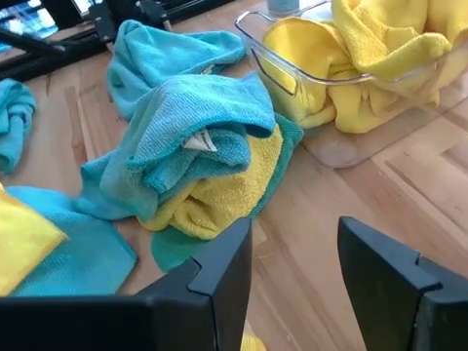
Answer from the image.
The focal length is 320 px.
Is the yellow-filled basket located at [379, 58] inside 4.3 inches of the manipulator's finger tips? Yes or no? No
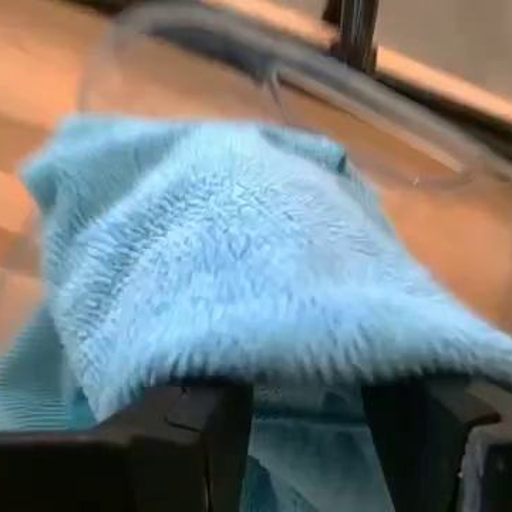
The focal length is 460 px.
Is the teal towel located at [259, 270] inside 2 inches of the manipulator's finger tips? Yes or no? Yes
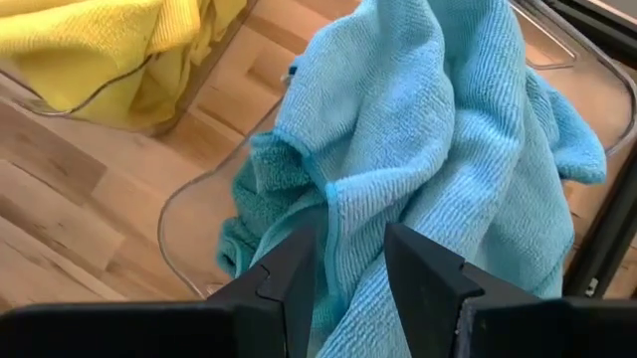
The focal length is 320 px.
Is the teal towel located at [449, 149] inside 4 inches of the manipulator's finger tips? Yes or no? Yes
